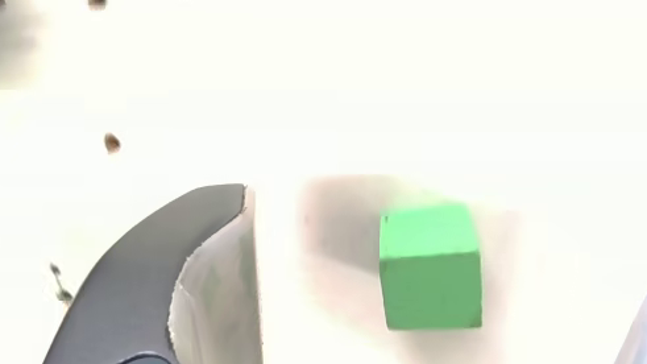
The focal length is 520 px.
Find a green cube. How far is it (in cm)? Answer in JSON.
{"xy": [430, 260], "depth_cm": 20.5}
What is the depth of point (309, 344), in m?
0.300
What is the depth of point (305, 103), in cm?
22.7
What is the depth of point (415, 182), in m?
0.235
